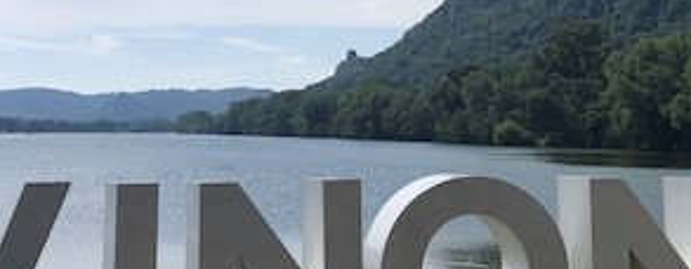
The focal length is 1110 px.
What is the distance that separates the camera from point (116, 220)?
805 centimetres

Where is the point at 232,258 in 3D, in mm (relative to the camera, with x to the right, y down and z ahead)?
(-845, 924, 8292)

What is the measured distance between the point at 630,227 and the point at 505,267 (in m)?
1.06

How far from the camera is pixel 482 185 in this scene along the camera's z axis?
8.78 m

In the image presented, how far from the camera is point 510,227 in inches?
346

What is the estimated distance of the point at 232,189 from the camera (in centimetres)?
827

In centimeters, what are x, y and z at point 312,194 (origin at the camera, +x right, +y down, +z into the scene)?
(-26, 47, 872)

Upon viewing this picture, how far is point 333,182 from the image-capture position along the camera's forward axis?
853 centimetres

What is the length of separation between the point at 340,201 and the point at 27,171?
62.1m

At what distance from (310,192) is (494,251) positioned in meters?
12.9

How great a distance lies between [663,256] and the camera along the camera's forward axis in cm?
901

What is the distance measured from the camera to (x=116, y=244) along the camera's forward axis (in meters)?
8.05

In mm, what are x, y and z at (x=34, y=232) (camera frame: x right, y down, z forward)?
(-2270, 714, 8111)

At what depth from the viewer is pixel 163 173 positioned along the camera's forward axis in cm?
6042

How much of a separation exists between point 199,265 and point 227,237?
0.99ft

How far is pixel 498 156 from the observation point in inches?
3045

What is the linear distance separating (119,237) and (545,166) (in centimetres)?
5261
